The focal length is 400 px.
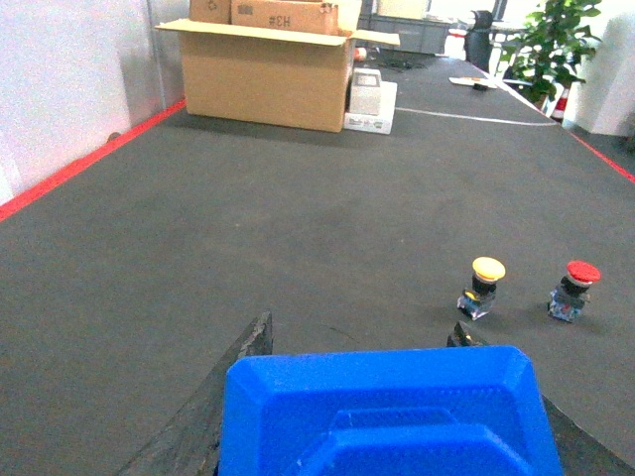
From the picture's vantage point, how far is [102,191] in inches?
30.11

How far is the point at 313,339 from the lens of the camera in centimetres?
48.7

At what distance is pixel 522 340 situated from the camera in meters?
0.51

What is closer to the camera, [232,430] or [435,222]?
[232,430]

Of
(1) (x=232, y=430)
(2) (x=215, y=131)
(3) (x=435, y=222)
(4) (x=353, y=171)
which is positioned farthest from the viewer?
(2) (x=215, y=131)

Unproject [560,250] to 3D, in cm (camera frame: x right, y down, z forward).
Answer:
(41.5, 0.5, 71.1)

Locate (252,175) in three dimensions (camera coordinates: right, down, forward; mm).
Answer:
(-162, -158, 875)

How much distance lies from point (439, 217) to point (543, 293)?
0.815ft

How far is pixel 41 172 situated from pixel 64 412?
0.59 metres

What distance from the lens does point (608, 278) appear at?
0.64 metres

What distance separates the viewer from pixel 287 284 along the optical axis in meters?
0.57

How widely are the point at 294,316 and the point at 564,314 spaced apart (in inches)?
14.29

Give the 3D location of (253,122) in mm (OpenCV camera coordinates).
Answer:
(-213, -365, 1169)

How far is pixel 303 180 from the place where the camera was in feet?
2.85

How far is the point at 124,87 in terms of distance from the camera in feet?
3.33

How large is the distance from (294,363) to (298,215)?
68.4 cm

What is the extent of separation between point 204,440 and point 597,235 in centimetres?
89.6

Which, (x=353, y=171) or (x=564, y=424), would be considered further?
(x=353, y=171)

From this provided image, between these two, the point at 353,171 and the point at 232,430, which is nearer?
the point at 232,430

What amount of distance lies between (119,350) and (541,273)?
0.61 meters

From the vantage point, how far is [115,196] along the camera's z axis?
0.75 m

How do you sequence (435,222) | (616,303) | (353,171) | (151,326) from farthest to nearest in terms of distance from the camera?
(353,171)
(435,222)
(616,303)
(151,326)

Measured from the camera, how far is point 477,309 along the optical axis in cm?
52.1
